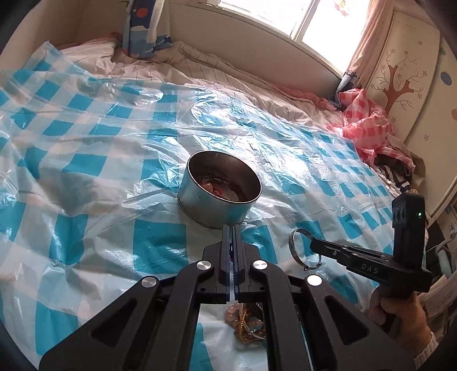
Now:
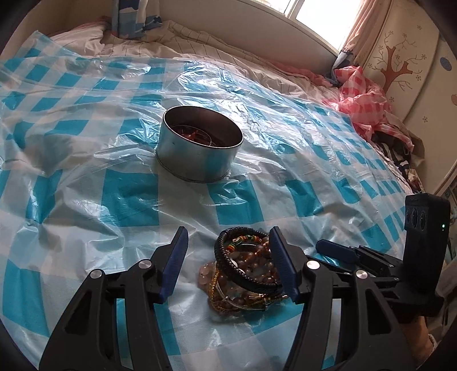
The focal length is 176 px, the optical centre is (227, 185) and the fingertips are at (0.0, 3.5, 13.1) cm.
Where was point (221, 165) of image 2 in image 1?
[241, 214]
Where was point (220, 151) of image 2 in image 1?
[241, 205]
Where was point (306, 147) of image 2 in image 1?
[314, 185]
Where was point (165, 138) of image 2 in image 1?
[188, 186]
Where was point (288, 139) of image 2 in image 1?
[298, 178]
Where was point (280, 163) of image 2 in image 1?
[292, 206]
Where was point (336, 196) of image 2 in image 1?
[340, 234]
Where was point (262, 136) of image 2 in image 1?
[275, 177]
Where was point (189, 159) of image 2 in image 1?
[212, 210]
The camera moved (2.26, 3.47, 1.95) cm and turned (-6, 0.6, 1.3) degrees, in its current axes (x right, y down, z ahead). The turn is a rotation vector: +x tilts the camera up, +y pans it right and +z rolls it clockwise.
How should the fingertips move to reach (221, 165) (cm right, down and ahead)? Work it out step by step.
Match in image 1: (241, 214)
Lens distortion: small
Corrected for the turn = (241, 214) rotated by (6, -0.6, -1.3) degrees = (239, 195)
Shift in y = 195 - 165 = 30 px
Pixels from centre = 195 - 185 = 10 px
Depth = (focal length * move down - pixels from centre * move ahead) / shift = (176 * 3.47 - 10 * 1.95) / 30 = (610.72 - 19.5) / 30 = 591.22 / 30 = 19.7 cm
Right of the camera = (x - centre x) * depth / focal length = (221 - 227) * 19.7 / 176 = -0.7 cm
Down from the camera = (y - centre y) * depth / focal length = (165 - 185) * 19.7 / 176 = -2.2 cm
From the fingertips = (right, down, depth) - fingertips = (-0.7, -2.2, 19.7) - (0.0, 3.5, 13.1) = (-0.7, -5.7, 6.6) cm
Between the fingers? no
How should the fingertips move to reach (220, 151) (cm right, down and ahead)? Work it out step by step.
Match in image 1: (241, 205)
Lens distortion: small
Corrected for the turn = (241, 205) rotated by (6, -0.6, -1.3) degrees = (239, 186)
Shift in y = 186 - 151 = 35 px
Pixels from centre = 186 - 185 = 1 px
Depth = (focal length * move down - pixels from centre * move ahead) / shift = (176 * 3.47 - 1 * 1.95) / 35 = (610.72 - 1.95) / 35 = 608.77 / 35 = 17.4 cm
Right of the camera = (x - centre x) * depth / focal length = (220 - 227) * 17.4 / 176 = -0.7 cm
Down from the camera = (y - centre y) * depth / focal length = (151 - 185) * 17.4 / 176 = -3.4 cm
From the fingertips = (right, down, depth) - fingertips = (-0.7, -3.4, 17.4) - (0.0, 3.5, 13.1) = (-0.7, -6.9, 4.3) cm
Between the fingers? no
